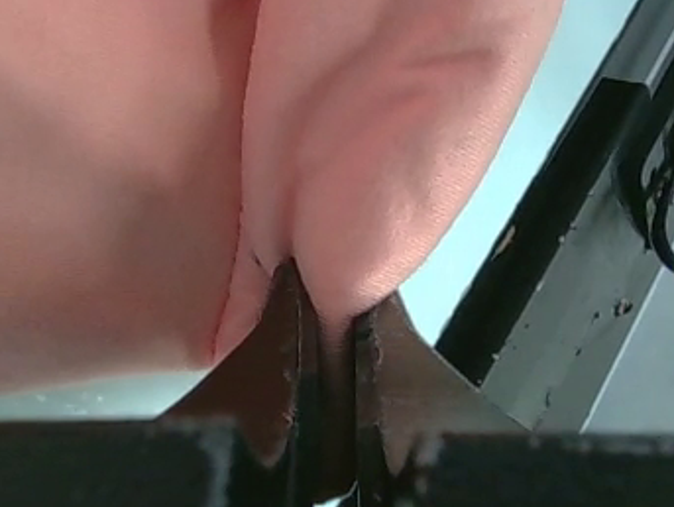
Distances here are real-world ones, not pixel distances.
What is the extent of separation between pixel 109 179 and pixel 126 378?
1.51 inches

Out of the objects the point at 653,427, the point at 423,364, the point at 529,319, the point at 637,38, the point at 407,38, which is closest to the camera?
the point at 423,364

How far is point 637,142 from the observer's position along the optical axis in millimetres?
311

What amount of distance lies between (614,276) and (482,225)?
126mm

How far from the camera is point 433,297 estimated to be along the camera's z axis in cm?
22.7

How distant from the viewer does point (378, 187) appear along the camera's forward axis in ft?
0.386

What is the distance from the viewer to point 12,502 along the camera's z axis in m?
0.034

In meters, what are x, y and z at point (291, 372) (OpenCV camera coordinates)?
(-0.005, 0.014, 0.095)

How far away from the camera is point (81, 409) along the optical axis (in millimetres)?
135

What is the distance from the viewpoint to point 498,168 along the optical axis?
234mm

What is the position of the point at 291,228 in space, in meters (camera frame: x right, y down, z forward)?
(-0.008, -0.004, 0.129)

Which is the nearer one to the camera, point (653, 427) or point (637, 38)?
point (637, 38)

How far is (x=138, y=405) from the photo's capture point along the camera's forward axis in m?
0.146

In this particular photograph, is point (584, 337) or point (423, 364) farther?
point (584, 337)

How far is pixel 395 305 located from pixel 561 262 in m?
0.188

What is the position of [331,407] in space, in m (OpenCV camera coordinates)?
(-0.001, 0.020, 0.102)

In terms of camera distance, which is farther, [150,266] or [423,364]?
[150,266]

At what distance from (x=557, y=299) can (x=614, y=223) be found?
49mm

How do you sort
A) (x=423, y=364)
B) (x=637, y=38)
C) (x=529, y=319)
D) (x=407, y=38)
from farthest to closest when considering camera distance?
(x=637, y=38), (x=529, y=319), (x=407, y=38), (x=423, y=364)

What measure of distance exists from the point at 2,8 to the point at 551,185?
0.237 metres

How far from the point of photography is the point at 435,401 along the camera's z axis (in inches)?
3.35

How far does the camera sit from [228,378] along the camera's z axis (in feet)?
0.307

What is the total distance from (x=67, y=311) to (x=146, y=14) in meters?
0.048
